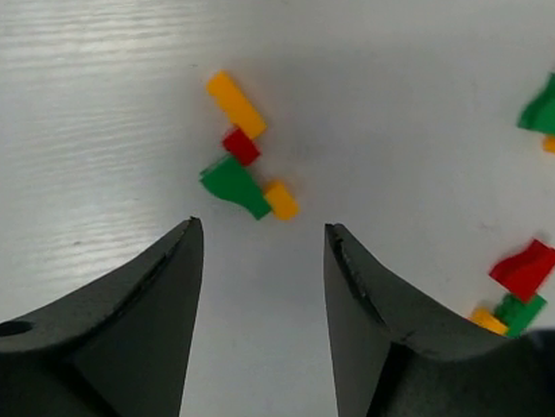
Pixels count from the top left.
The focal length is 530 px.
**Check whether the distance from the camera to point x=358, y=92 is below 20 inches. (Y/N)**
Y

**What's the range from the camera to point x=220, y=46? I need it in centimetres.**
23.7 centimetres

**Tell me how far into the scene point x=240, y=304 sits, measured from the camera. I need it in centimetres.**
27.2 centimetres

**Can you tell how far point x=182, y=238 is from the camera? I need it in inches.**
5.0 inches

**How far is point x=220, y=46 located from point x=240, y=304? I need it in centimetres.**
12.7 centimetres

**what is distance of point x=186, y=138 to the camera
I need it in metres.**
0.246 metres

